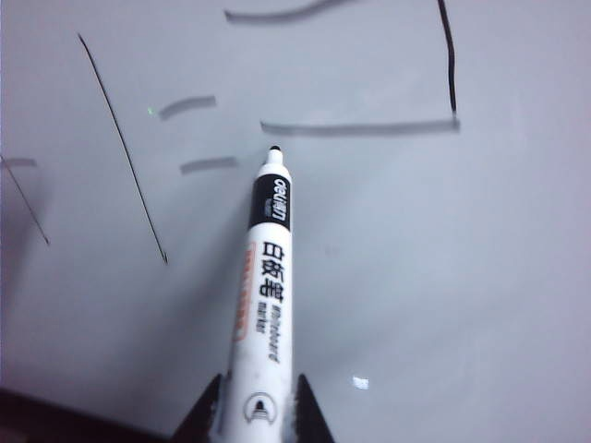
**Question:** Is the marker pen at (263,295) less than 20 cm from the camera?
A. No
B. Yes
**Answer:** B

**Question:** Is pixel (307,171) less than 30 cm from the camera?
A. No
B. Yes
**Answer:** B

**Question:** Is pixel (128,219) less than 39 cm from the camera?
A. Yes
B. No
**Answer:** A

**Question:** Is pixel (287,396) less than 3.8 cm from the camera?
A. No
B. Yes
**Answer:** A

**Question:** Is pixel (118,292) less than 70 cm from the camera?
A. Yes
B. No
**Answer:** A

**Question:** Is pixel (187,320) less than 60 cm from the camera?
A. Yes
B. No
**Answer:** A

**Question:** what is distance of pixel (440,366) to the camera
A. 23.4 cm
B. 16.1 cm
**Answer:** A

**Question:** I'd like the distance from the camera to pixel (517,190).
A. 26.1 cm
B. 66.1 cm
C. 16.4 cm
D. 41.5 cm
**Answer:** C

